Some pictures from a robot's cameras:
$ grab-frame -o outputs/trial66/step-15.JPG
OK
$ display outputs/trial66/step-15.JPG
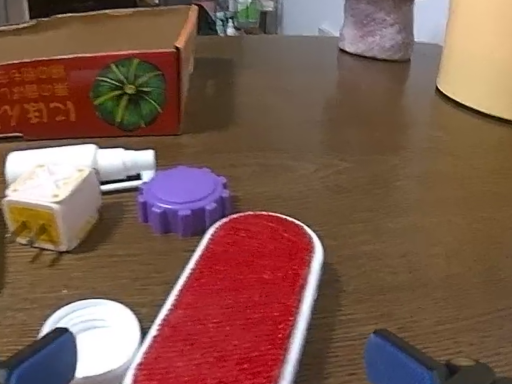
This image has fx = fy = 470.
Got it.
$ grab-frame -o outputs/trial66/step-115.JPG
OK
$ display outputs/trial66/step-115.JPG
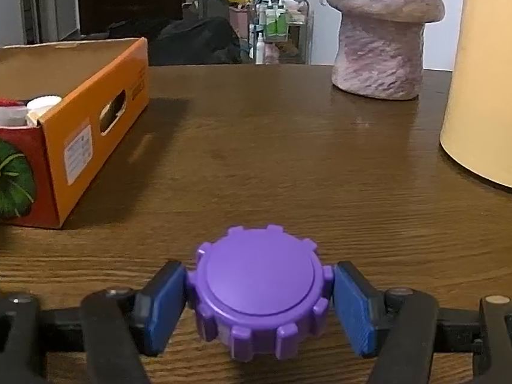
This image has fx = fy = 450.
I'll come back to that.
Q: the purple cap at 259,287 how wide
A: I'd say 0.044 m.
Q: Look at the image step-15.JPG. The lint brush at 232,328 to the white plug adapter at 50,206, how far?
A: 0.119 m
